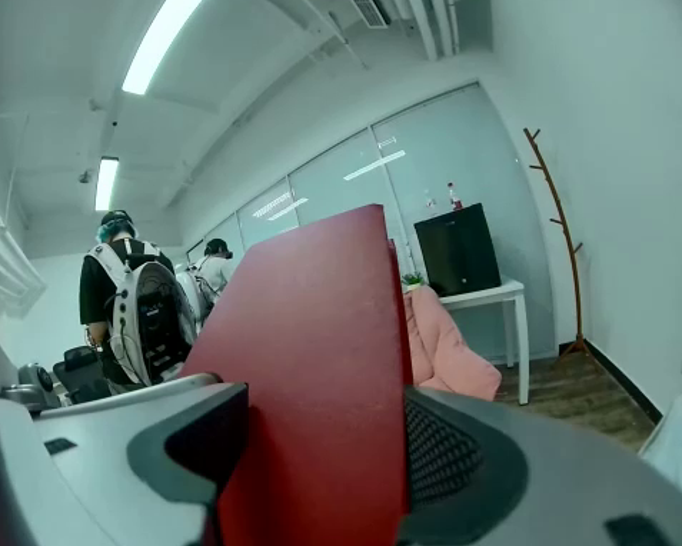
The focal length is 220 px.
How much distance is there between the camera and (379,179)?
1.904 meters

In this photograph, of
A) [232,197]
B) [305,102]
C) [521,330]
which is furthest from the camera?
[232,197]

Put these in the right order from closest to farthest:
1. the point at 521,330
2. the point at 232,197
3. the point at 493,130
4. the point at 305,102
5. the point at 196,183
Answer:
the point at 521,330 → the point at 493,130 → the point at 305,102 → the point at 232,197 → the point at 196,183

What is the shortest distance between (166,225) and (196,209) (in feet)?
3.379

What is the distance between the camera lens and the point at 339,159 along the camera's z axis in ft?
6.800

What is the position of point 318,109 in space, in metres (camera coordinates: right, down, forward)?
(-0.224, -1.830, 2.090)

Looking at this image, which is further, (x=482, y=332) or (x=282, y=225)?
(x=282, y=225)

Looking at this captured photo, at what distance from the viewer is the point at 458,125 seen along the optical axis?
4.956 feet

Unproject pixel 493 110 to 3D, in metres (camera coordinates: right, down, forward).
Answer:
(1.263, -1.323, 1.346)

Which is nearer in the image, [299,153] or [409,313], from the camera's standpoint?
[409,313]

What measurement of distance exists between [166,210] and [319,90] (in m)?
4.045

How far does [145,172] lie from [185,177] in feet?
2.246

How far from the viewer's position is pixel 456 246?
118.8cm

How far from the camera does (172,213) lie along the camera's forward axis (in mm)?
3914

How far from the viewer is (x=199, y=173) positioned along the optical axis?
3331 mm

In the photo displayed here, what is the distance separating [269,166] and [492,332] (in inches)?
117.72

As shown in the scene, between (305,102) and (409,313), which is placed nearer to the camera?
(409,313)

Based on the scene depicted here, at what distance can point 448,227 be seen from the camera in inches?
47.16

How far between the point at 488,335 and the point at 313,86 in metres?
3.106

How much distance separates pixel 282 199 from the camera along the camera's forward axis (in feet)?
8.188

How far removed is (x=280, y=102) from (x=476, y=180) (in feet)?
8.098

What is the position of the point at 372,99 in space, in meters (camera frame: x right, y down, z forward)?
(0.332, -1.693, 1.801)

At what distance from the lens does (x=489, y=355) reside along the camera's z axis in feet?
5.182
